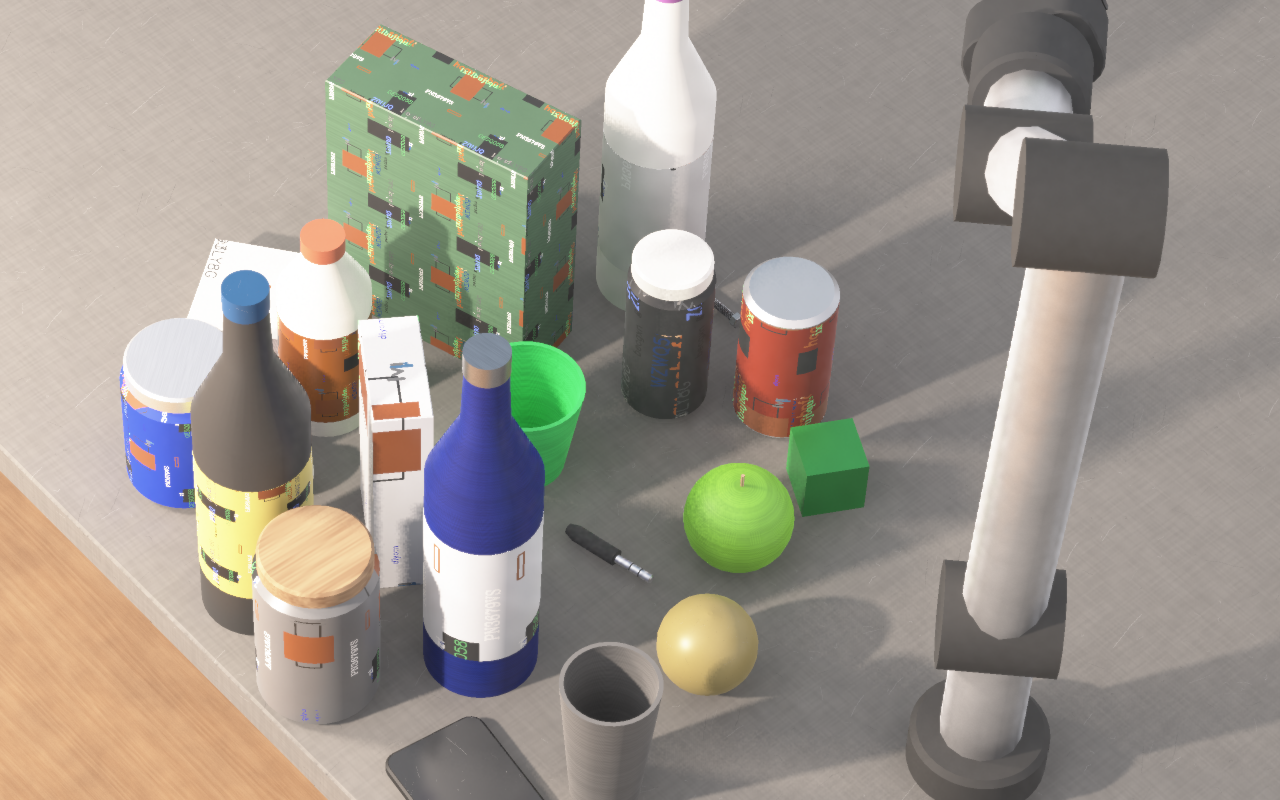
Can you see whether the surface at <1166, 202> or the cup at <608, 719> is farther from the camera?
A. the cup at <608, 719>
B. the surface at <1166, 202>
A.
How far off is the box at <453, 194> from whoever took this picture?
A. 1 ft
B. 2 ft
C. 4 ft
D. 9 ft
D.
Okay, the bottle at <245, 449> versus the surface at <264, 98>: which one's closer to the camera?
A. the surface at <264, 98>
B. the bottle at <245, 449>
B.
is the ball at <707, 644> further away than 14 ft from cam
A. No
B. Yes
A.
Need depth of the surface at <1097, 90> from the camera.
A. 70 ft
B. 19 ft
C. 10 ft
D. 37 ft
C.
